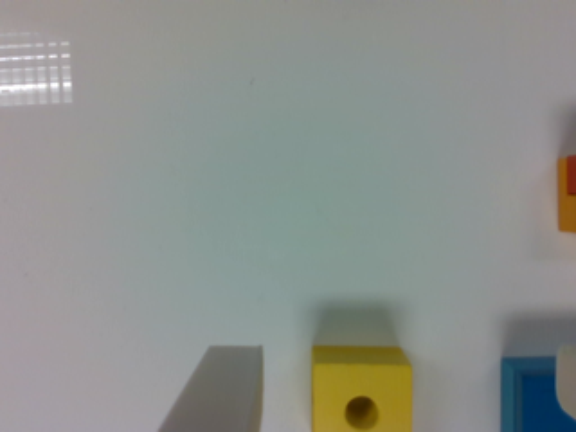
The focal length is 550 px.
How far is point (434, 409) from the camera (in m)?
0.308
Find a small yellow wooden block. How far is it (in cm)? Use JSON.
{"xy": [360, 382], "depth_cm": 27.9}
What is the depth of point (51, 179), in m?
0.303
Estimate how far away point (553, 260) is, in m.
0.302
